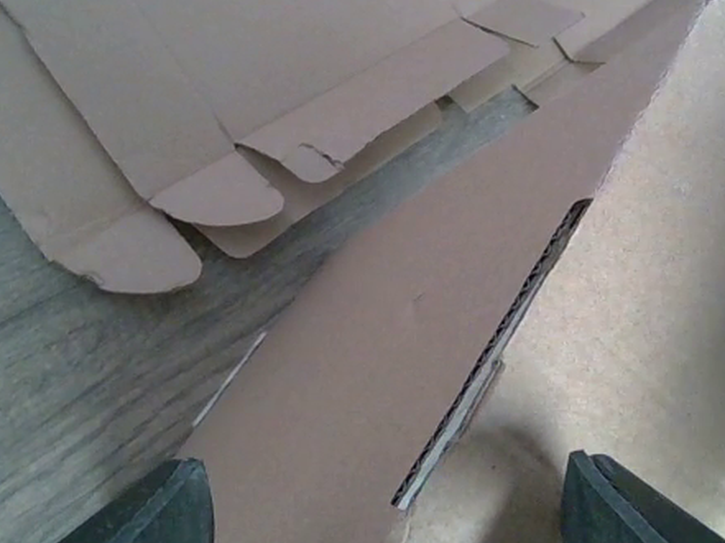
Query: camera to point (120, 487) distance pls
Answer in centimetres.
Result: 31.1 cm
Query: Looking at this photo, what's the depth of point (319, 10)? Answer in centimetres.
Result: 39.1 cm
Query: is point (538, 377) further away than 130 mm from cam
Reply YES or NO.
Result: NO
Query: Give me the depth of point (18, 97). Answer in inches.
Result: 12.8 in
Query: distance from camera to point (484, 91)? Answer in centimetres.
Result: 41.4 cm
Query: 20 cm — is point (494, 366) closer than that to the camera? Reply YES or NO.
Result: YES
